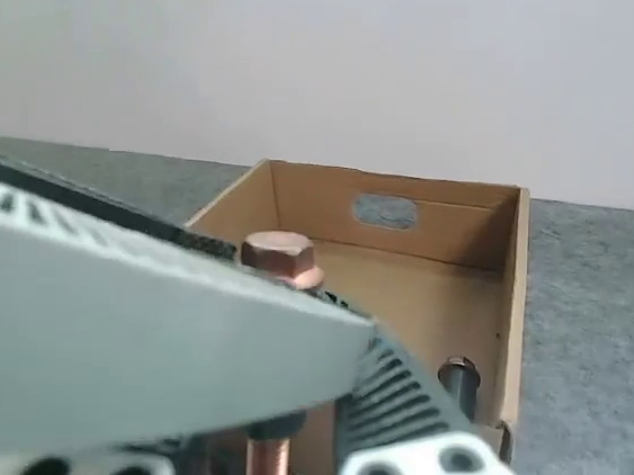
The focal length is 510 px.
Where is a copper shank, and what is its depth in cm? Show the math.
Pixel: (266, 458)
Endpoints: (247, 456), (288, 456)
Size in the image = 288 - 247 = 41 px
Real size ~ 1.0 cm
Depth = focal length * real size / size in the image = 510 * 1.0 / 41 = 12.4 cm
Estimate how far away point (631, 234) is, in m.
0.40
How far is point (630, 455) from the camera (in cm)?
22.7
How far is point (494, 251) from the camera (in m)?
0.35
